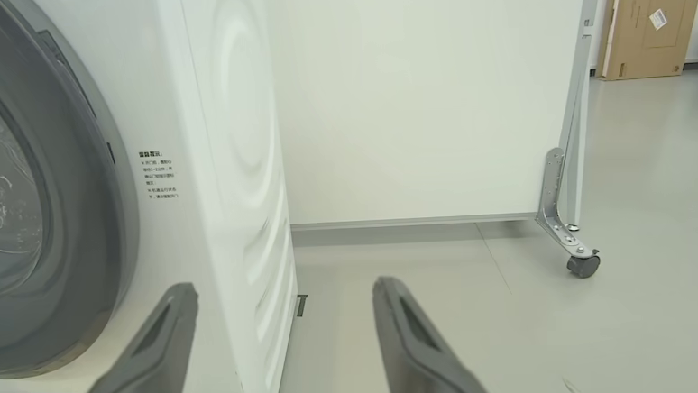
In this image, is the surface at (624, 134) over 360 cm away from the camera?
Answer: no
Find the depth of the surface at (166, 267). I need it in cm.
Answer: 42.5 cm
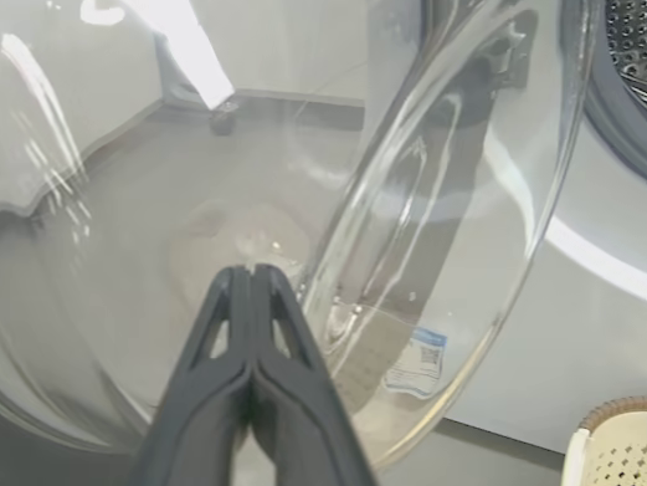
In this image, is the surface at (585, 374) over 30 cm away from the camera?
Answer: yes
Find the depth of the surface at (579, 287). I need it in cm.
Answer: 50.6 cm
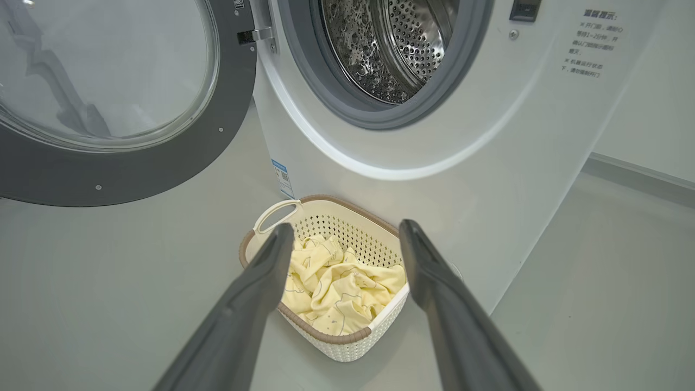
In this image, is the surface at (206, 85) over 32 cm away from the camera?
Answer: yes
Find the depth of the surface at (360, 174). I need it in cm.
Answer: 46.8 cm
